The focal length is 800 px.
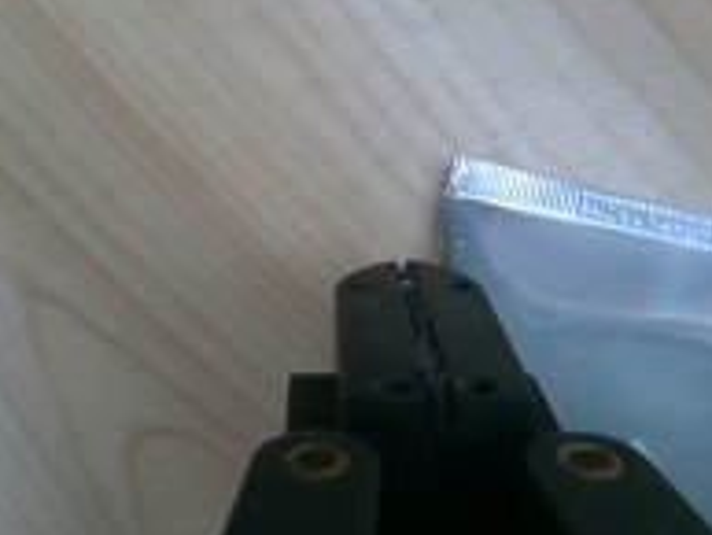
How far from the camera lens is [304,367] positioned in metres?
0.124

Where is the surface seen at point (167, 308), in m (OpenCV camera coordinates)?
(-0.030, 0.006, 0.126)

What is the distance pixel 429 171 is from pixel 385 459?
6.0cm

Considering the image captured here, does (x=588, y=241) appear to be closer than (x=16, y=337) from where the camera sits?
Yes

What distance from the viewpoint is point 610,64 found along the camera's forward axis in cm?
12.4

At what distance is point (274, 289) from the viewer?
125mm

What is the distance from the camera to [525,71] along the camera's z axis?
0.125 metres

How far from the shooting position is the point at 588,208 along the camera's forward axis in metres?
0.106

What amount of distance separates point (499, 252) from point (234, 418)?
0.050m

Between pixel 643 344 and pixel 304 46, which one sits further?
pixel 304 46

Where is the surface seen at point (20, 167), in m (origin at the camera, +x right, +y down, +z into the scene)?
(-0.054, -0.016, 0.128)

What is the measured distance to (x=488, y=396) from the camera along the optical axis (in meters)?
0.077

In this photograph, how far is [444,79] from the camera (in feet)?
0.412

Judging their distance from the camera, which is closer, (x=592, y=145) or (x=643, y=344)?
(x=643, y=344)

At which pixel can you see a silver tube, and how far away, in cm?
[680, 378], 9.8 cm

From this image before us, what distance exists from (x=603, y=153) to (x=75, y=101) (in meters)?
0.084

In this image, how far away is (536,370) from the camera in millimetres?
101

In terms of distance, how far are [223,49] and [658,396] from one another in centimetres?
8.2
